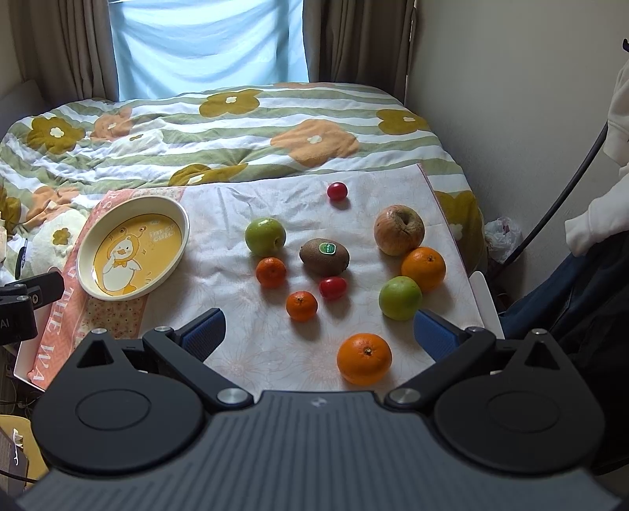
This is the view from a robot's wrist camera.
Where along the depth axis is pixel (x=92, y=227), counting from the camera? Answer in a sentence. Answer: The distance from the camera to pixel (x=92, y=227) is 376 mm.
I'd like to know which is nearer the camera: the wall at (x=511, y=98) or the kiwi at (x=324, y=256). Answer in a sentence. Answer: Comparing the wall at (x=511, y=98) with the kiwi at (x=324, y=256), the nearer to the camera is the kiwi.
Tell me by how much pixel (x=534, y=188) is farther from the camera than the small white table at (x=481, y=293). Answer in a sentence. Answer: Relative to the camera, pixel (x=534, y=188) is deeper than the small white table at (x=481, y=293) by 356 mm.
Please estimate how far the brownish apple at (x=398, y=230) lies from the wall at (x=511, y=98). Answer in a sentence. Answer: In the real scene, the brownish apple at (x=398, y=230) and the wall at (x=511, y=98) are separated by 771 mm, point to point.
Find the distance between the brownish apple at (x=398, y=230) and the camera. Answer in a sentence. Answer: The brownish apple at (x=398, y=230) has a depth from the camera of 369 mm.
